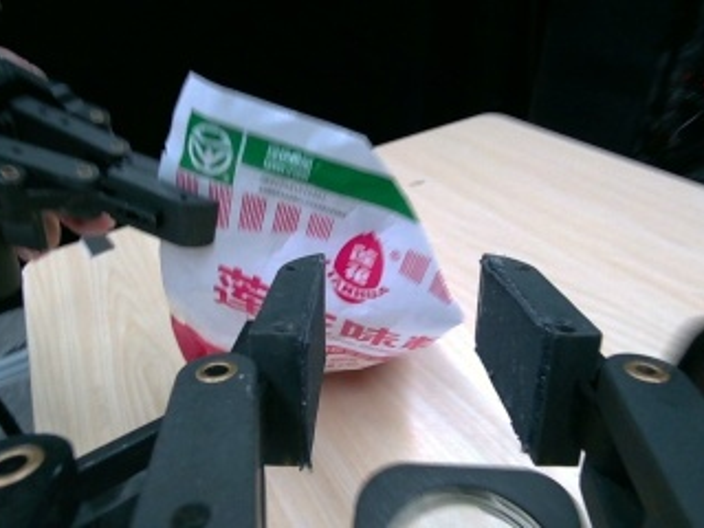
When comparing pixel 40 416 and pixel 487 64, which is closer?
pixel 40 416

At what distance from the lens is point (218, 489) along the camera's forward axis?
0.157 feet

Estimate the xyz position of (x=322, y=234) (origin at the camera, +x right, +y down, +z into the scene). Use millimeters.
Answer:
(-12, -12, 192)

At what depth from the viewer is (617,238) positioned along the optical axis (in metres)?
0.410

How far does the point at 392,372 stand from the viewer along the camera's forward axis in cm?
30.9

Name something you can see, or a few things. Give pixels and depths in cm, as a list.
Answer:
- packet (337,254): 19.6 cm

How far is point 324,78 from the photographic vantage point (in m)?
1.281

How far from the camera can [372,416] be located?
0.284 meters

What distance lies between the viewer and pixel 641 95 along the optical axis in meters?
1.308

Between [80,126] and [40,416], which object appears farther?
[40,416]

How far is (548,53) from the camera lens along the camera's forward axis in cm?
138.5

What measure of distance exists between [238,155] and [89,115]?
0.074 meters

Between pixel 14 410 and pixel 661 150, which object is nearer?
pixel 14 410

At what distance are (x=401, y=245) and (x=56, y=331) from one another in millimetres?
305

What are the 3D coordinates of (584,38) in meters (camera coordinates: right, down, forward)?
(0.649, -0.631, 1.313)

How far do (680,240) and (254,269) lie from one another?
381 millimetres

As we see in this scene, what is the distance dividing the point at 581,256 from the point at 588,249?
0.013 m

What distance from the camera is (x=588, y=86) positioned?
4.496 feet
